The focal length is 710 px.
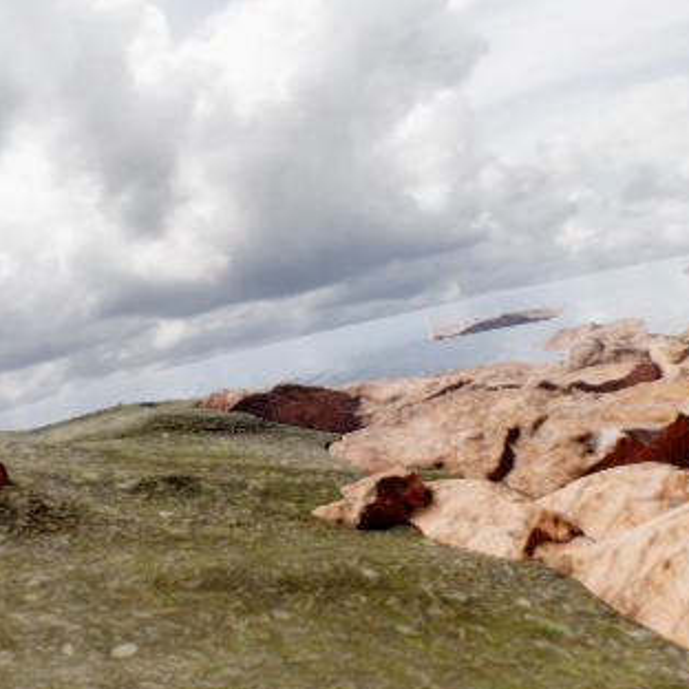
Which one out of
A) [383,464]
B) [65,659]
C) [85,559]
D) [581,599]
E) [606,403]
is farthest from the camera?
[606,403]

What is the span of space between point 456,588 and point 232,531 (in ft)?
46.4

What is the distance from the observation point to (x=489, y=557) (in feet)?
142

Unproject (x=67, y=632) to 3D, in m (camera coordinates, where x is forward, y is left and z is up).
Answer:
(24.57, 10.02, -10.29)

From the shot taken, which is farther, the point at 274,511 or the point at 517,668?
the point at 274,511

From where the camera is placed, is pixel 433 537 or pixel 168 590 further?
pixel 433 537

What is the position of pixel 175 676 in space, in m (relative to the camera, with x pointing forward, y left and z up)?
(21.07, 5.18, -9.84)

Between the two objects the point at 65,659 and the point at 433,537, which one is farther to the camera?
the point at 433,537

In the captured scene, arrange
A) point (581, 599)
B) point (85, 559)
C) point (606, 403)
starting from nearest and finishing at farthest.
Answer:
point (85, 559), point (581, 599), point (606, 403)

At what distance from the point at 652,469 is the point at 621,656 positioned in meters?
23.9

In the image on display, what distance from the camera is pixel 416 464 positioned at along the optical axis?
241 feet

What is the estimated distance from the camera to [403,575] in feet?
122

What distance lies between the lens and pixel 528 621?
110 feet

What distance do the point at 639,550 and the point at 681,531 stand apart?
226 centimetres

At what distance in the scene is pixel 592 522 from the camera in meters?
49.6

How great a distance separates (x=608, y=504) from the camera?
50.3m

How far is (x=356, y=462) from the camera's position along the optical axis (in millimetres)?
72587

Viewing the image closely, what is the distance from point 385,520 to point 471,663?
25256 mm

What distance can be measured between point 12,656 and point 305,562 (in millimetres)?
17813

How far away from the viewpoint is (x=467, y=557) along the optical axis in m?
42.6

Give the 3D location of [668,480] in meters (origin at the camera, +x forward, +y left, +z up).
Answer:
(49.64, -19.78, -8.44)

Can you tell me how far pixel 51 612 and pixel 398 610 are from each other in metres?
14.8

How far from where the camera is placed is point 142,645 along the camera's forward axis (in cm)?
2471
